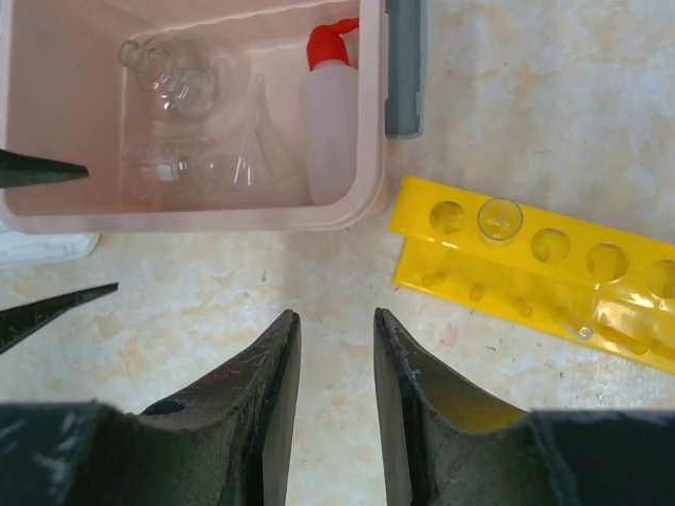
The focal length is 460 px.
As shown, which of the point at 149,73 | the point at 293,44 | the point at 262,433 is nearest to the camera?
the point at 262,433

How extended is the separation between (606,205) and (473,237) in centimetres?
13.5

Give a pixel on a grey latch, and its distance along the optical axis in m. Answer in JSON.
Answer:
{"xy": [406, 70], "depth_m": 0.264}

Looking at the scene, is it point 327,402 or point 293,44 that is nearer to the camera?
point 327,402

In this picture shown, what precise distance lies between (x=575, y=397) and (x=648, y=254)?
5.56 inches

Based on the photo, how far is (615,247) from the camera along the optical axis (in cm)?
25.6

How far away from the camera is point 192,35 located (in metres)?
0.459

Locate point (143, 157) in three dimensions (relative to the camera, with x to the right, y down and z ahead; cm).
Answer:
(-19.5, -9.6, 46.4)

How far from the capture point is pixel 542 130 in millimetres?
354

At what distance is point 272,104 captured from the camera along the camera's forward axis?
16.90 inches

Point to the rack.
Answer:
[640, 316]

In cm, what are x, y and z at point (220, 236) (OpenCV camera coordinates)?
(-11.2, -1.6, 44.3)

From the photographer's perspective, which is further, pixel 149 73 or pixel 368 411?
pixel 149 73

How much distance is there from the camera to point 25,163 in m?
0.232

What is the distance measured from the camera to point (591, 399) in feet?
1.097

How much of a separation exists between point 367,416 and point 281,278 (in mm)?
144

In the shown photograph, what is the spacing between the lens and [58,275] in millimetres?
506

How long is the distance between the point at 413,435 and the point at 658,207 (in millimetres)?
345

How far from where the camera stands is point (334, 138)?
1.184 ft
